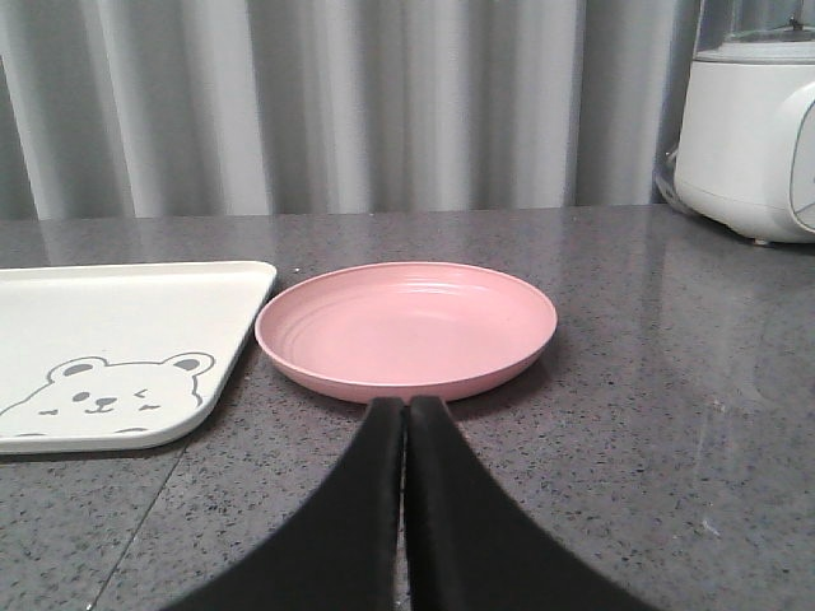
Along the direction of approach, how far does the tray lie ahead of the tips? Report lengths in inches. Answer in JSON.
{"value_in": 10.9}
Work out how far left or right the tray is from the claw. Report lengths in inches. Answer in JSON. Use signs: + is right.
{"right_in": -7.4}
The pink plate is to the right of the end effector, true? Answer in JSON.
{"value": true}
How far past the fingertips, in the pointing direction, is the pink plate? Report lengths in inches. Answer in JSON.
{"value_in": 11.5}
